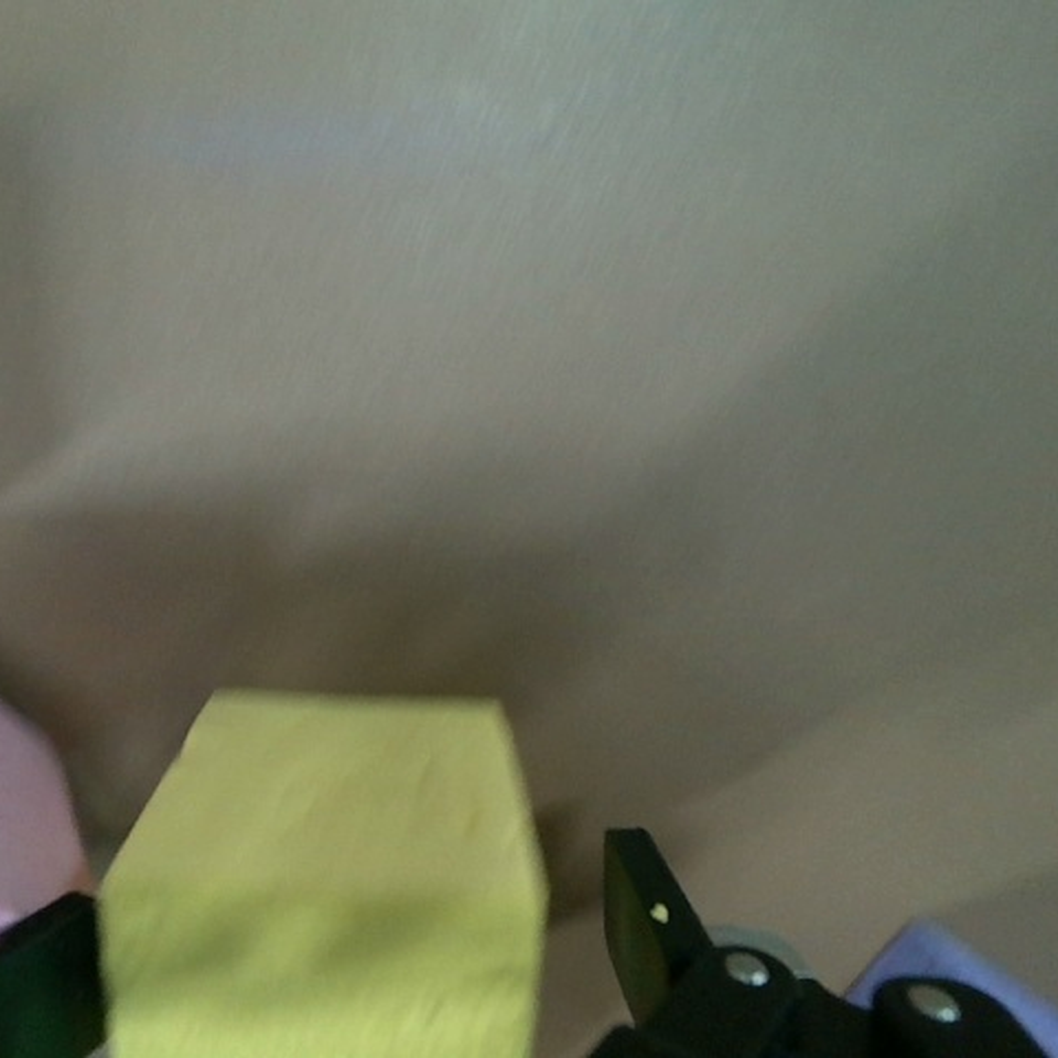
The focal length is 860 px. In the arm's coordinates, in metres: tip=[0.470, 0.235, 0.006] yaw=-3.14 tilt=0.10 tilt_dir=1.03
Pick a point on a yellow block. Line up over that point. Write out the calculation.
Yellow block: at (322, 891)
Spot straight below the gripper: (356, 843)
Offset right in the image ≈ 0.001 m
Offset up in the image ≈ 0.022 m (measured in the arm's xy plane; from this camera angle, the point appears below the landing spot)
Image right, in the arm's axes = (cos(yaw), sin(yaw)) = (cos(-3.14), sin(-3.14)) = (-1.000, -0.002)
Image up, in the arm's axes = (-sin(yaw), cos(yaw)) = (0.002, -1.000)
Move = offset right × image right + offset up × image up = 0.001 × (-1.000, -0.002) + 0.022 × (0.002, -1.000) = (-0.001, -0.022) m
Goal = tip + move = (0.470, 0.235) + (-0.001, -0.022) = (0.469, 0.213) m
Distance to move = √((-0.001)² + (-0.022)²) = 0.022 m
Lined up before the move (within 0.02 m)? 0.022 ≥ 0.02, so no
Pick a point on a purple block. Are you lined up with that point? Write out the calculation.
Purple block: at (924, 948)
Spot straight below the gripper: (356, 843)
Offset right in the image ≈ 0.119 m
Offset up in the image ≈ -0.032 m
Image right, in the arm's axes = (cos(yaw), sin(yaw)) = (cos(-3.14), sin(-3.14)) = (-1.000, -0.002)
Image up, in the arm's axes = (-sin(yaw), cos(yaw)) = (0.002, -1.000)
Move = offset right × image right + offset up × image up = 0.119 × (-1.000, -0.002) + (-0.032) × (0.002, -1.000) = (-0.119, 0.032) m
Goal = tip + move = (0.470, 0.235) + (-0.119, 0.032) = (0.351, 0.267) m
Distance to move = √((-0.119)² + 0.032²) = 0.123 m
Lined up (within 0.02 m)? 0.123 ≥ 0.02, so no
